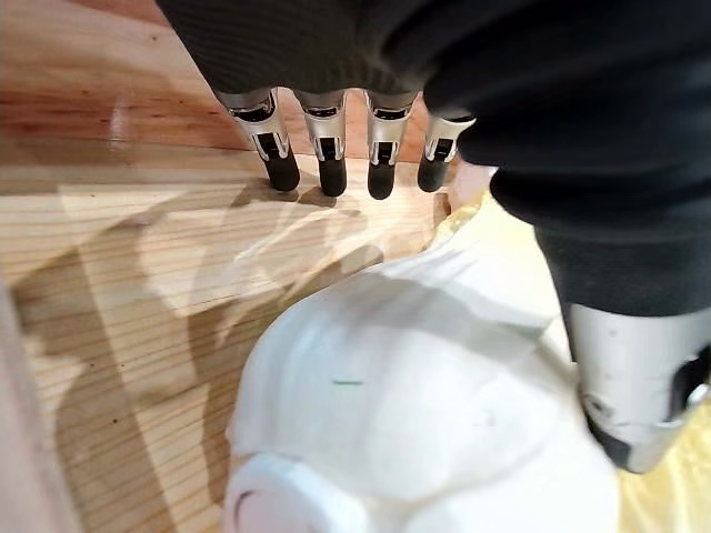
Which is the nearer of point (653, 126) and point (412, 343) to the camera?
point (653, 126)

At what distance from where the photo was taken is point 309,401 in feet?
0.30

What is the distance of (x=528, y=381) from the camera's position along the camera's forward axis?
0.10 meters

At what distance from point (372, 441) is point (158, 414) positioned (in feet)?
0.21

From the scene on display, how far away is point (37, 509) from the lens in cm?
7.6

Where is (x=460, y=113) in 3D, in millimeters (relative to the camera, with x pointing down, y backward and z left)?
(-31, -64, -18)

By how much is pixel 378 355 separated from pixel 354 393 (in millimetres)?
13

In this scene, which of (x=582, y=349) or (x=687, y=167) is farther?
(x=582, y=349)

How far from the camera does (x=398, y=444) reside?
86 mm

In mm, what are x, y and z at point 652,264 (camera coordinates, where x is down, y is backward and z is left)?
(-2, -59, -50)

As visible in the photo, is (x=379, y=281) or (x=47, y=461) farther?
(x=379, y=281)

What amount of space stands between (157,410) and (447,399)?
0.09 m

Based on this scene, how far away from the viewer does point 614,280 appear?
6.5cm

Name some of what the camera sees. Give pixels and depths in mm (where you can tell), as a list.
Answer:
- wooden crate wall (133, 100)
- front-corner napa cabbage (421, 390): 93 mm

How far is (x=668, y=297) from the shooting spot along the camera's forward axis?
0.06 metres

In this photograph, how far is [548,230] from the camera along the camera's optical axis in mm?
65

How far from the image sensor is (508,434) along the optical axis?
9.3cm

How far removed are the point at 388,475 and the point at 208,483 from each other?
0.06 metres
